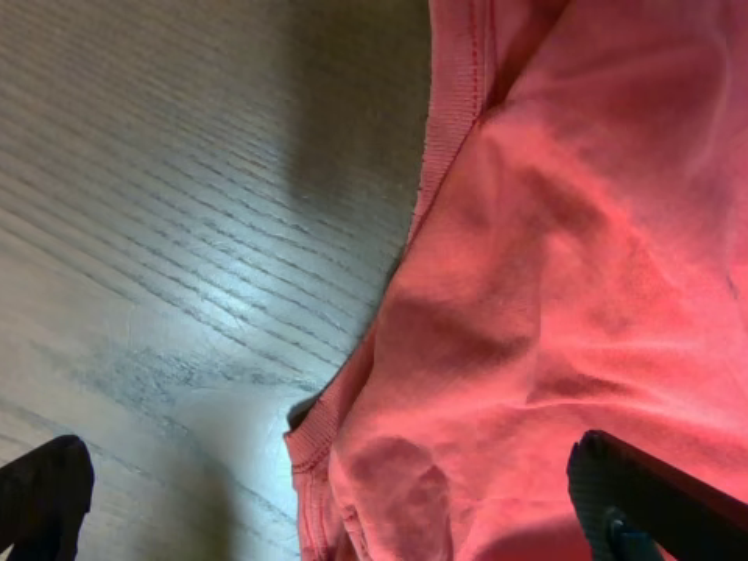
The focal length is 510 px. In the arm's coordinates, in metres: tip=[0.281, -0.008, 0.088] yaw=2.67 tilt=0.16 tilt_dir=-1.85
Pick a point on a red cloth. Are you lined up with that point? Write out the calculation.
Red cloth: at (605, 298)
Where the gripper would land: (336, 291)
Gap right in the image ≈ 0.091 m
Gap up in the image ≈ 0.007 m
Image right, in the arm's axes = (cos(yaw), sin(yaw)) = (cos(2.67), sin(2.67)) = (-0.891, 0.454)
Image up, in the arm's axes = (-sin(yaw), cos(yaw)) = (-0.454, -0.891)
Move = gap right × image right + gap up × image up = 0.091 × (-0.891, 0.454) + 0.007 × (-0.454, -0.891) = (-0.084, 0.035) m
New position = tip + move = (0.281, -0.008) + (-0.084, 0.035) = (0.197, 0.027) m
Distance to move = √((-0.084)² + 0.035²) = 0.091 m
Lined up (within 0.02 m)? 0.091 ≥ 0.02, so no
